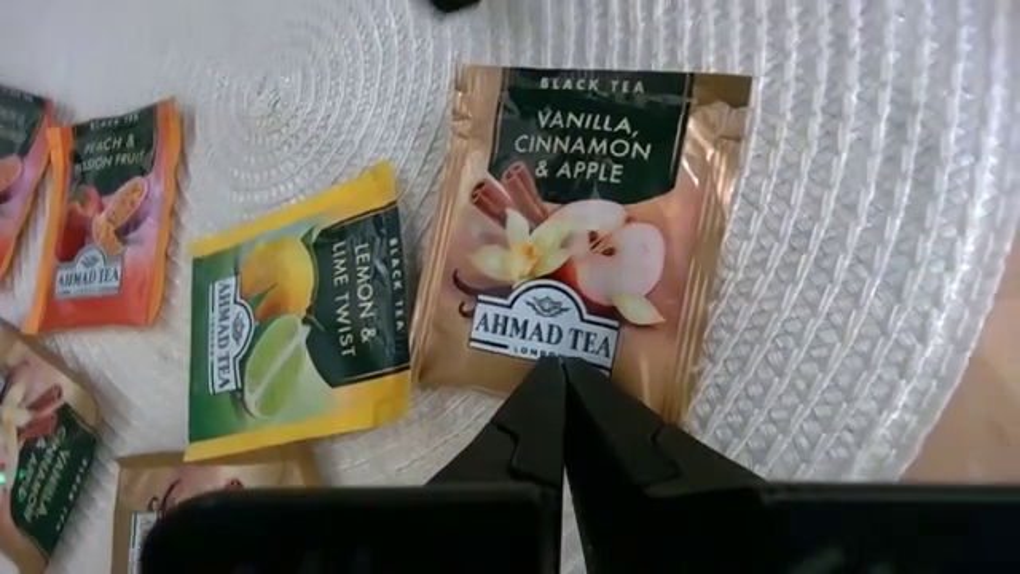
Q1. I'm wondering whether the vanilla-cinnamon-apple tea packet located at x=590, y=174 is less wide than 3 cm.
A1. no

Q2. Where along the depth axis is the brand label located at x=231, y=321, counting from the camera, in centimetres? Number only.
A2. 13.9

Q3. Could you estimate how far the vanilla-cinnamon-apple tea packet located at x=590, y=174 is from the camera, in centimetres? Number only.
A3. 10.5

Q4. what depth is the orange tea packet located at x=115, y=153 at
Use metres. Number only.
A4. 0.174

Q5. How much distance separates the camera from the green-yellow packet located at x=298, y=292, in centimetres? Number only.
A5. 13.3

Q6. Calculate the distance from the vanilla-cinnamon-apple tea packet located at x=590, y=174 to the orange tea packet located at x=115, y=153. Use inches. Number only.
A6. 6.6

